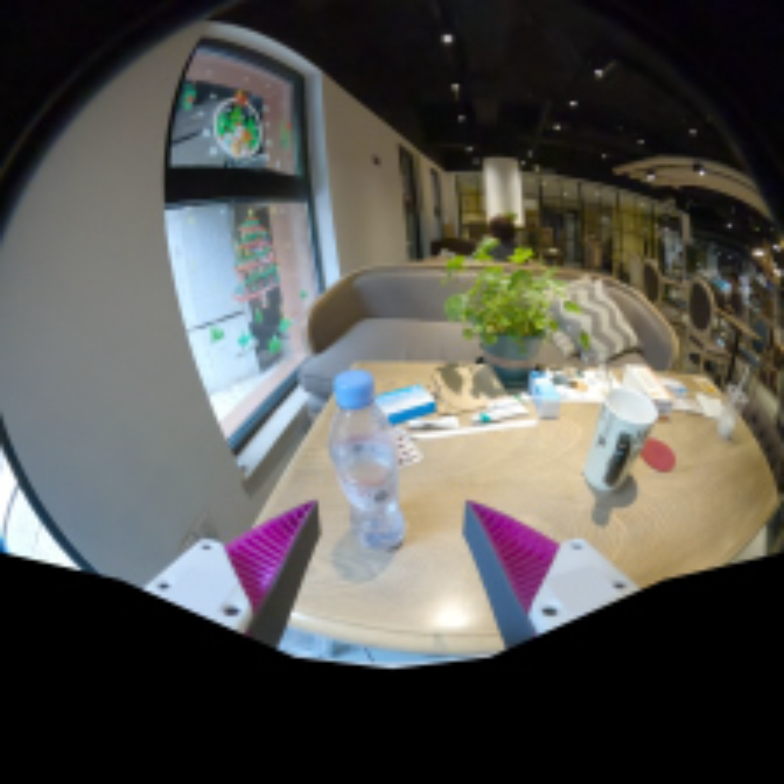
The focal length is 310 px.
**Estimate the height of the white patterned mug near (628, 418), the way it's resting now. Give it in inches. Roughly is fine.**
5

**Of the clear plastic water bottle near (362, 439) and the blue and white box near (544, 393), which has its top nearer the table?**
blue and white box

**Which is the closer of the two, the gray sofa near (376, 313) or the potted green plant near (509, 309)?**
potted green plant

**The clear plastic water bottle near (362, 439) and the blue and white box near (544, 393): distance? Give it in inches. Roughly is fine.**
16

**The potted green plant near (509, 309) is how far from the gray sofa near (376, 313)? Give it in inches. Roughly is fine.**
48

